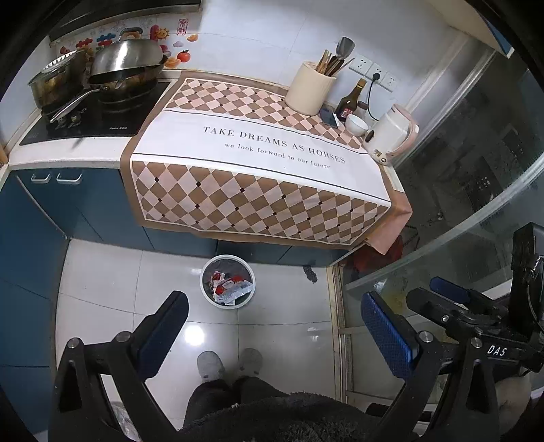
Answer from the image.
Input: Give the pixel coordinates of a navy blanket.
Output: This image doesn't seem to have a navy blanket in it.
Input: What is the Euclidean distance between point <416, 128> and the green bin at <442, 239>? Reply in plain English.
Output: I can't see the green bin here.
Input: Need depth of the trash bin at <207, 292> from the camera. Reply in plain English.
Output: Approximately 92.3 cm.
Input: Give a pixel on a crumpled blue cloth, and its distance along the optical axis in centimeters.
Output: There isn't a crumpled blue cloth in this view.
